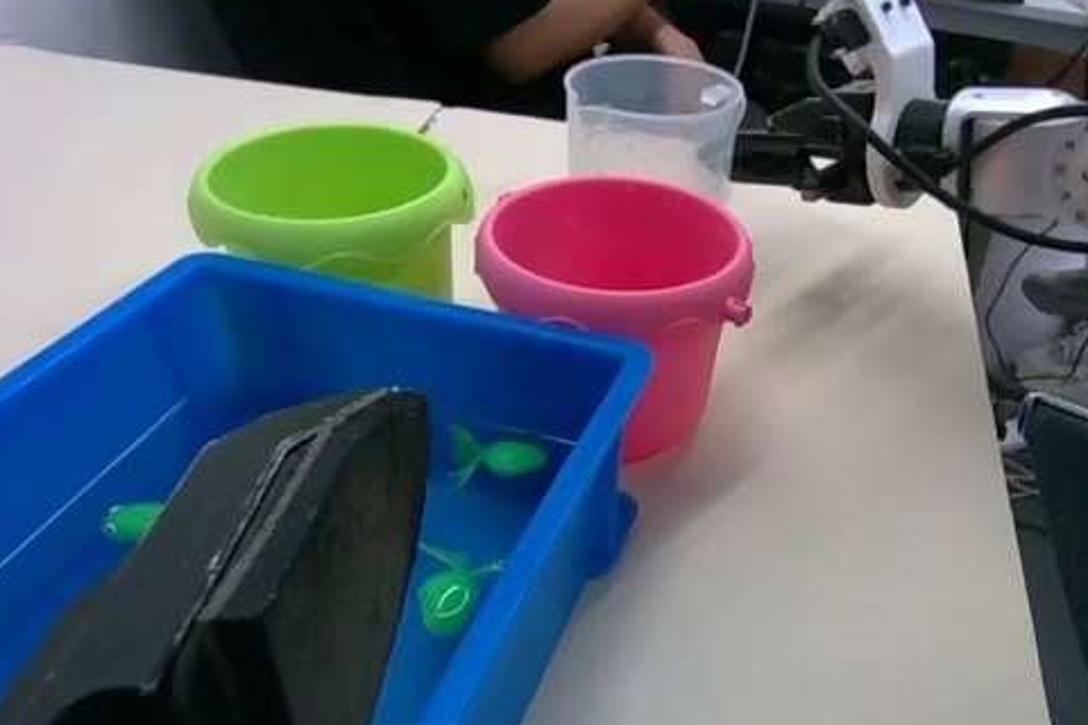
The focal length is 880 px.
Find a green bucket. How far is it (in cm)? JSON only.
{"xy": [375, 175], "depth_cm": 41.7}
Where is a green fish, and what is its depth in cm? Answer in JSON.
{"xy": [511, 458], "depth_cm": 33.4}
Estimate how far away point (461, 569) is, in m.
0.314
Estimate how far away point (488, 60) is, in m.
0.932
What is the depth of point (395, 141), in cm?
41.3
